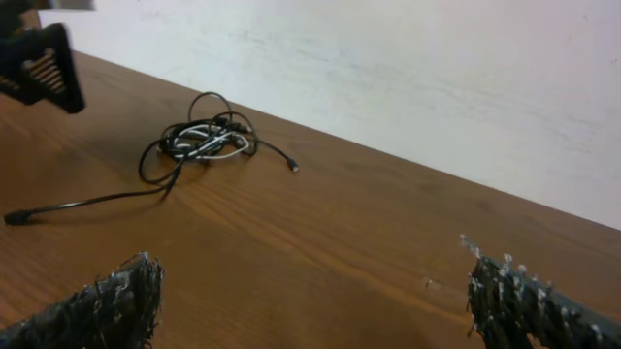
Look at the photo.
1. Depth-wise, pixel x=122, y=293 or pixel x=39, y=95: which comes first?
pixel x=122, y=293
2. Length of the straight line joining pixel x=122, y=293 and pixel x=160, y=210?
about 30.9cm
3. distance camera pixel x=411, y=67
about 54.2cm
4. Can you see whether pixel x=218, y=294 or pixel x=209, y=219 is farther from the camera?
pixel x=209, y=219
